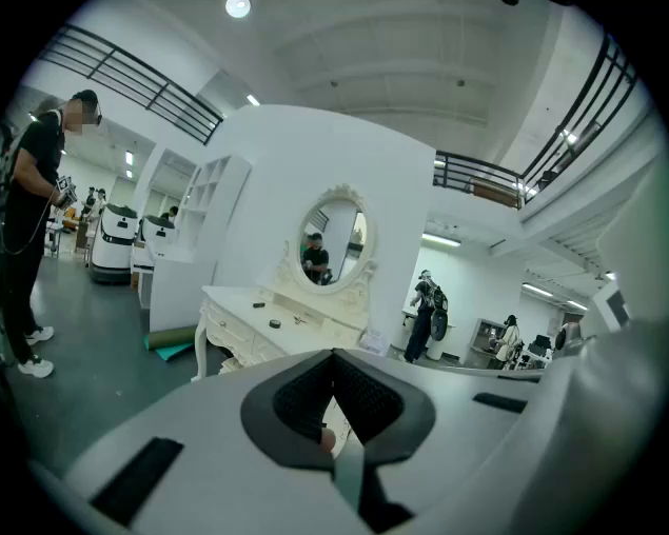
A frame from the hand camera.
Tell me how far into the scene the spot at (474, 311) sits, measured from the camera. Approximately 8.2 ft
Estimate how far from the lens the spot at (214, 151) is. Approximately 6.8 ft
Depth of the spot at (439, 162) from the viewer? Approximately 7.2 ft
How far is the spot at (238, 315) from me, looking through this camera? Approximately 2.0 ft
